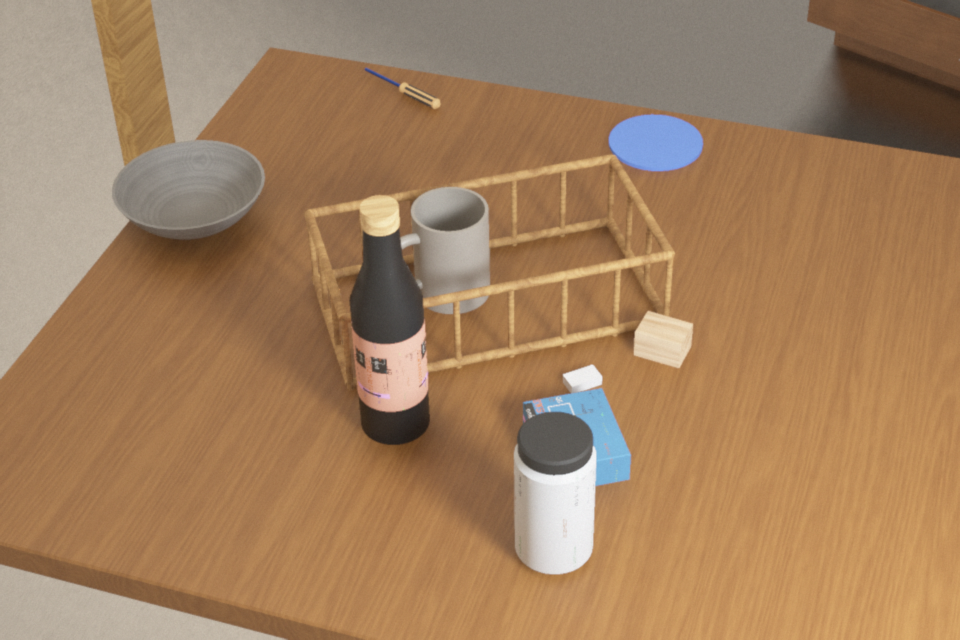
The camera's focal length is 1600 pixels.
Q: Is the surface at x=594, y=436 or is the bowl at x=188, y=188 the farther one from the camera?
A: bowl at x=188, y=188
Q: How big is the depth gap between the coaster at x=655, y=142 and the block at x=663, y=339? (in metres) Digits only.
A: 0.27
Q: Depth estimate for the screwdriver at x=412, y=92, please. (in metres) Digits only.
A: 1.76
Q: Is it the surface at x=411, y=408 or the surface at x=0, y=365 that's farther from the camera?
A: surface at x=0, y=365
